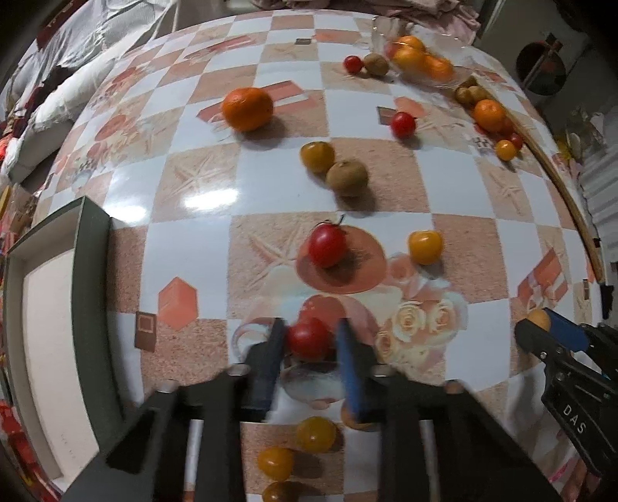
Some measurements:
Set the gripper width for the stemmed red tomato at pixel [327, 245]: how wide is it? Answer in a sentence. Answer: The real-world width of the stemmed red tomato at pixel [327, 245] is close to 0.021 m.
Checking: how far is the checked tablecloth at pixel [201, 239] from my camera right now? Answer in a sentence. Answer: Looking through the camera, the checked tablecloth at pixel [201, 239] is about 0.138 m away.
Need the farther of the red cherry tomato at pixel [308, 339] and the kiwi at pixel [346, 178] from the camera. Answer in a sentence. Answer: Of the red cherry tomato at pixel [308, 339] and the kiwi at pixel [346, 178], the one with the larger depth is the kiwi.
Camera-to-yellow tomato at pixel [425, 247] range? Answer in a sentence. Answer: By my estimate, the yellow tomato at pixel [425, 247] is 0.123 m from the camera.
